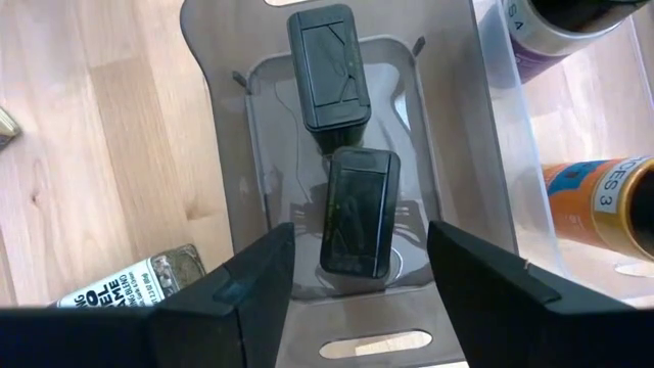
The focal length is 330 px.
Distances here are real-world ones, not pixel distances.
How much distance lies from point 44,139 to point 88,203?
0.198 feet

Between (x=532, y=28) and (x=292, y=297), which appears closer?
(x=532, y=28)

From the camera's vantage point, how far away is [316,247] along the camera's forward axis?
0.23 meters

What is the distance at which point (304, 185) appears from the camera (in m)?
0.23

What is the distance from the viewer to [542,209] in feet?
0.48

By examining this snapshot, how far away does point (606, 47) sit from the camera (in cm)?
22.7

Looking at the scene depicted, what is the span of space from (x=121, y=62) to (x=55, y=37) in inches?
2.21

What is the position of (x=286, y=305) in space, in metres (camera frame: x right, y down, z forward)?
(-0.011, 0.036, 0.098)

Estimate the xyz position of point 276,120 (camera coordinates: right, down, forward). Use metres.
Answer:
(-0.035, -0.047, 0.238)

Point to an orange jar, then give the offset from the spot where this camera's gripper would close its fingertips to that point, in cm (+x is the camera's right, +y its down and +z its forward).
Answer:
(603,199), offset (11.5, -1.2, 3.8)

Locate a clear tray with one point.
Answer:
(220, 123)

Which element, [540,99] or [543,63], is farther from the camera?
[540,99]

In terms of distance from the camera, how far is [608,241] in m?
0.15

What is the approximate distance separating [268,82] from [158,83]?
82 millimetres

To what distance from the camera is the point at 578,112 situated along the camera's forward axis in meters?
0.23

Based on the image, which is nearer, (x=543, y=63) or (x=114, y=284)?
(x=543, y=63)

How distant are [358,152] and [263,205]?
0.11m

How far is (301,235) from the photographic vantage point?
9.23 inches

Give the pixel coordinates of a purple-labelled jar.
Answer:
(552, 26)

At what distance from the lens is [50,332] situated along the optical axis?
35 millimetres
